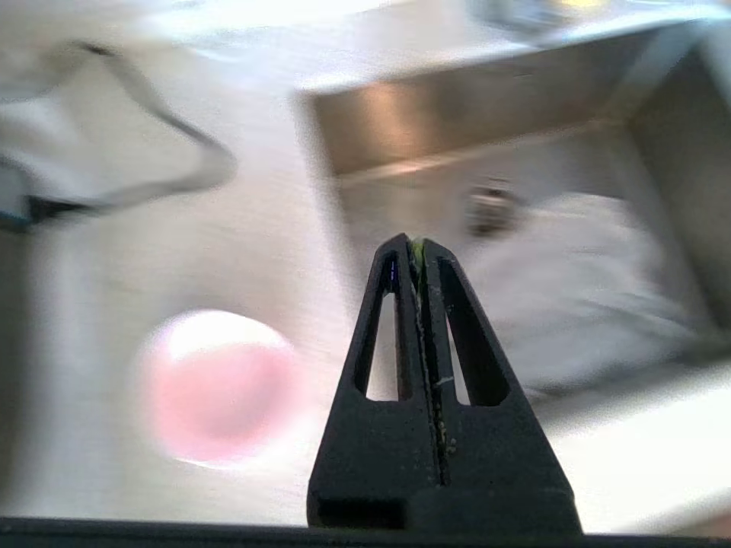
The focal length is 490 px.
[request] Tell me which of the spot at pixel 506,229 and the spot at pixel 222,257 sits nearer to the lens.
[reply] The spot at pixel 222,257
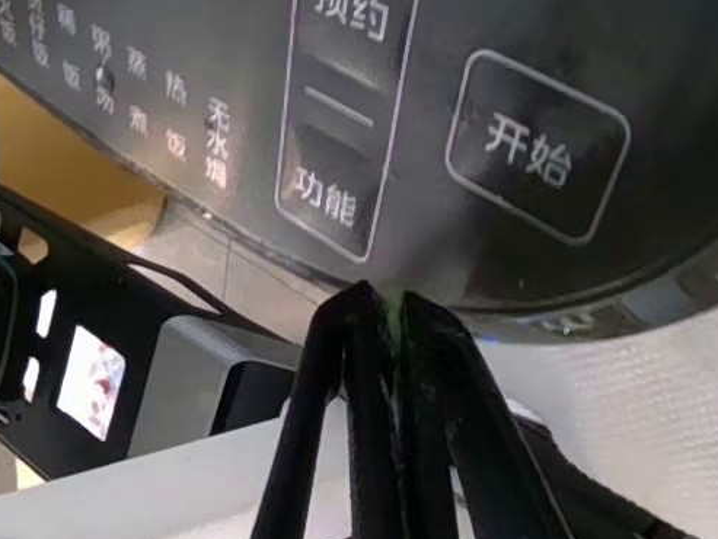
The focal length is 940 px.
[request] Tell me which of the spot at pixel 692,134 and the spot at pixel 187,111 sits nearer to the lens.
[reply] The spot at pixel 692,134
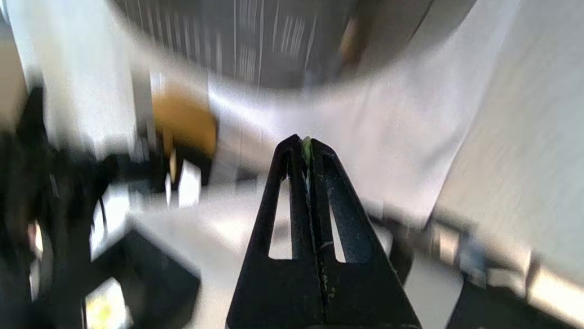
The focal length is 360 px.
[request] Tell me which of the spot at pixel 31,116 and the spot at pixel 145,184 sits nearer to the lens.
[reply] The spot at pixel 31,116
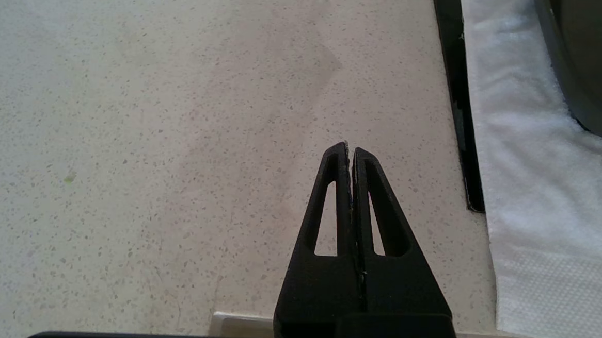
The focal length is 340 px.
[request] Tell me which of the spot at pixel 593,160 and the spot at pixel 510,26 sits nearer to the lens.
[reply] The spot at pixel 593,160
